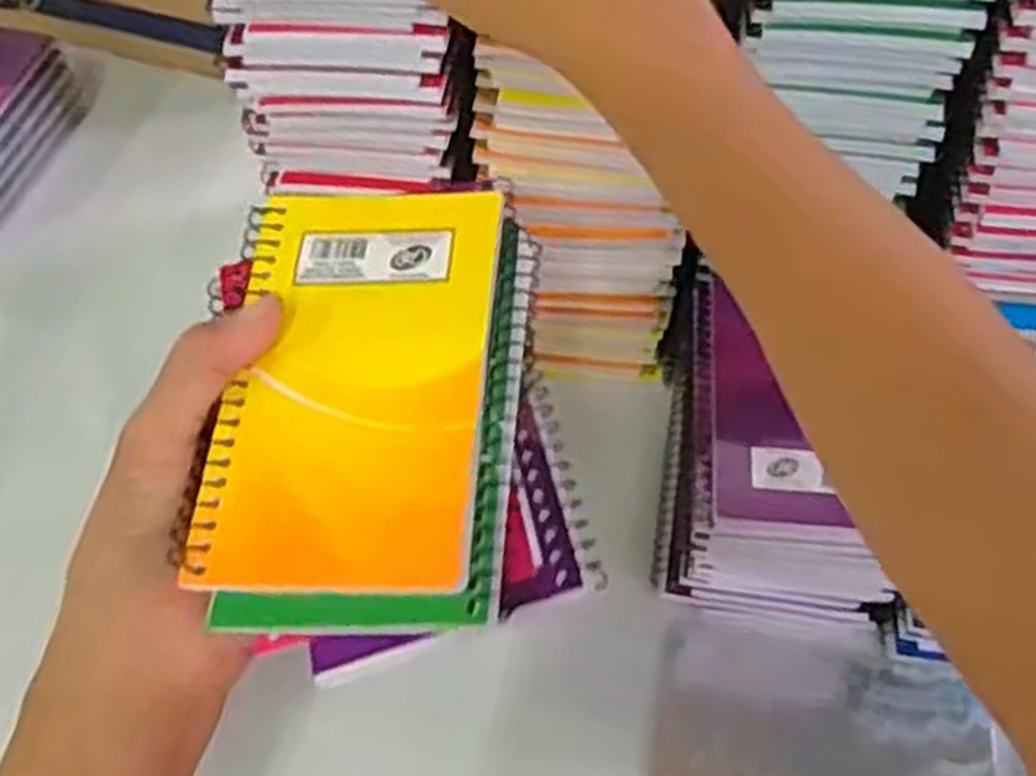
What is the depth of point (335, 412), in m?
0.314
